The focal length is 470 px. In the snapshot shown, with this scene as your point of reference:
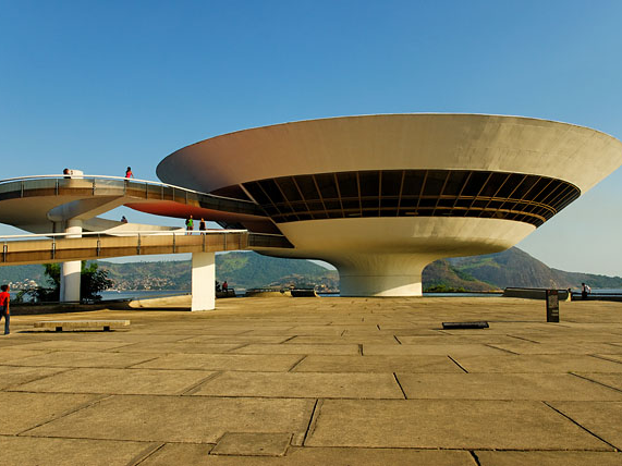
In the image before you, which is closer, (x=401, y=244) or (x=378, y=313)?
(x=378, y=313)

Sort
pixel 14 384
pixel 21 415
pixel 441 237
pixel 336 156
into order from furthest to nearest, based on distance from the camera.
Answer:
pixel 441 237 → pixel 336 156 → pixel 14 384 → pixel 21 415

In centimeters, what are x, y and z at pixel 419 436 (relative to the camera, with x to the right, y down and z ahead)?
(95, 178, 406)

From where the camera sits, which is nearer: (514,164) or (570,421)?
(570,421)

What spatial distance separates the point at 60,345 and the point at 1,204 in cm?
2496

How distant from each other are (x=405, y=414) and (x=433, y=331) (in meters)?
8.89

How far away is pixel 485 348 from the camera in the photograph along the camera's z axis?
9.44 m

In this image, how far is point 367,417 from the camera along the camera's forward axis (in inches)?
183

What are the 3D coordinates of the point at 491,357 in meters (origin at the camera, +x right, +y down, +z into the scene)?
(3.22, 2.22, 8.25)

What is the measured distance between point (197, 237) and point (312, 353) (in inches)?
701

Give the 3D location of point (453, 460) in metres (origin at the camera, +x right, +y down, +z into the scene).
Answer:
(1.08, 1.71, 3.50)

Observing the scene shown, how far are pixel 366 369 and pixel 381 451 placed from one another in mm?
3587

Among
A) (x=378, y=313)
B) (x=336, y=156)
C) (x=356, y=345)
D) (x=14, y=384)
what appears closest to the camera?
(x=14, y=384)

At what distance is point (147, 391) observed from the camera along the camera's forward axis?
5.87 metres

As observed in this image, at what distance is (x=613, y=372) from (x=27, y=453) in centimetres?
740

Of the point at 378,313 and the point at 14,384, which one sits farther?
the point at 378,313

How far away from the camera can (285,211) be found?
39.0 meters

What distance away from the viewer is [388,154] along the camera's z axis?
3233 centimetres

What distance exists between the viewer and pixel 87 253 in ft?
76.0

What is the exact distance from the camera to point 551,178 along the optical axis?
1400 inches

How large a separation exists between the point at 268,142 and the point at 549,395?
2990 cm

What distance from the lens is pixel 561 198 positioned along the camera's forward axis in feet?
132

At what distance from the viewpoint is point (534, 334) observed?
1210cm
